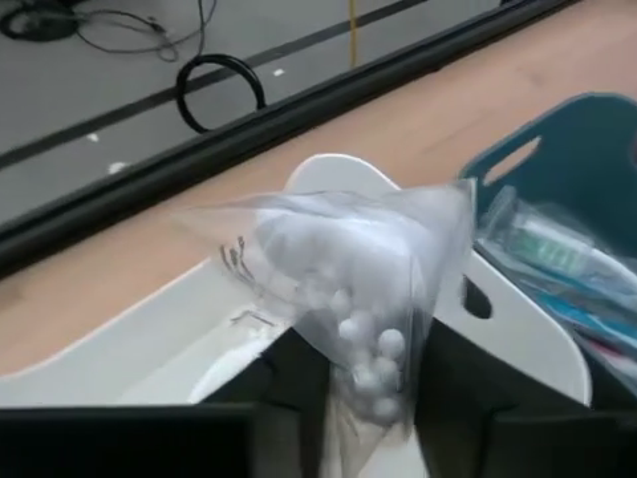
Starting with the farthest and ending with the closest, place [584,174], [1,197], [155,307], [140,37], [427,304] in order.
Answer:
[140,37], [1,197], [584,174], [155,307], [427,304]

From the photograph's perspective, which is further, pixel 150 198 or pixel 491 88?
pixel 491 88

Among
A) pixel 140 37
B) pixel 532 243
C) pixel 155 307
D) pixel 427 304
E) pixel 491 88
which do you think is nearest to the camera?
pixel 427 304

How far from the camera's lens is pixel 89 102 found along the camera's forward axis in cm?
150.1

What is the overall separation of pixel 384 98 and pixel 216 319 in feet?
0.731

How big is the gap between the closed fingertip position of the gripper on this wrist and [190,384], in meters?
0.105

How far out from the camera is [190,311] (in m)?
0.181

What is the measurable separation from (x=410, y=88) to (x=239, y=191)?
167 millimetres

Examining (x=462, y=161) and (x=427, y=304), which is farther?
(x=462, y=161)

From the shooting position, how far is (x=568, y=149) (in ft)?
0.804

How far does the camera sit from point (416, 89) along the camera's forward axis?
0.341 m

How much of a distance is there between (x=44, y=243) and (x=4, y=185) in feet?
4.380

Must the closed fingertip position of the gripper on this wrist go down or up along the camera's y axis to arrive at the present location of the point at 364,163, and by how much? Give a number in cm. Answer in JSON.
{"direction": "up", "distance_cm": 5.2}

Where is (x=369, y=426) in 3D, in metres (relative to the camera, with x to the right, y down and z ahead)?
(0.011, 0.039, 0.089)

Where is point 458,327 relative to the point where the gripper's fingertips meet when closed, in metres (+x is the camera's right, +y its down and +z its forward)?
(0.046, 0.016, 0.065)

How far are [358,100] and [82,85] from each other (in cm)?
157.7

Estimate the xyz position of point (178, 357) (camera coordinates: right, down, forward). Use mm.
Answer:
(-60, 51, 183)

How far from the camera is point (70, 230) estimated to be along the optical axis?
9.34 inches

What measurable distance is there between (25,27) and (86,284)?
2.007 meters

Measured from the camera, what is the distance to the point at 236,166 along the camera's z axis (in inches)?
11.14

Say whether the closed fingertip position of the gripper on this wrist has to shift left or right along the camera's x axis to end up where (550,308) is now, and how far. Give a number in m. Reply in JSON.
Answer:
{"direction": "right", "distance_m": 0.102}

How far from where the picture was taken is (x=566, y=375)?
14.3 cm

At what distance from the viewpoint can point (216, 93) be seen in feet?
5.009

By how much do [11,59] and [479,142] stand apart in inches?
75.12

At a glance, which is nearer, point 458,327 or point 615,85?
point 458,327

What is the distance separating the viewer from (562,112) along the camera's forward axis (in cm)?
22.0

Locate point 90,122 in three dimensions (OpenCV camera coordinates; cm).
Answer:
(-76.6, -39.1, 144.8)
